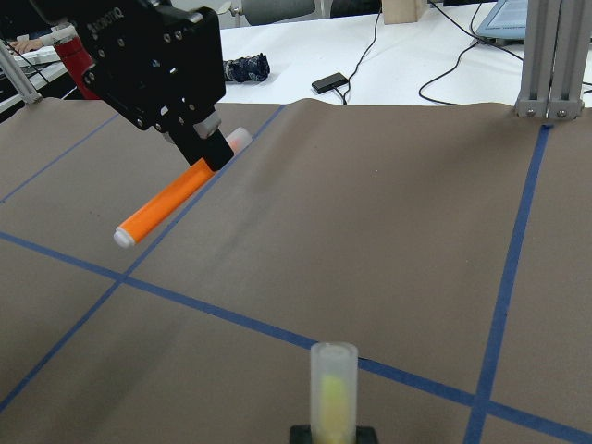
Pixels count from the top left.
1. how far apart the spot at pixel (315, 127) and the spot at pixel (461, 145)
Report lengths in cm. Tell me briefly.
Roughly 22.0 centimetres.
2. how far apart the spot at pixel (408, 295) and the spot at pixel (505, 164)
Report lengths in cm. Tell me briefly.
Roughly 20.8 centimetres.
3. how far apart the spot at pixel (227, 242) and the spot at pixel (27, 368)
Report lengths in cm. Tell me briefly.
Roughly 24.4 centimetres.
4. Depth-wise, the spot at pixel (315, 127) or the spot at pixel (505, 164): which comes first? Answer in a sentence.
The spot at pixel (505, 164) is closer.
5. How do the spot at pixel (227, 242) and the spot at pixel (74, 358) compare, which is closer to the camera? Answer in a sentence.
The spot at pixel (74, 358) sits closer.
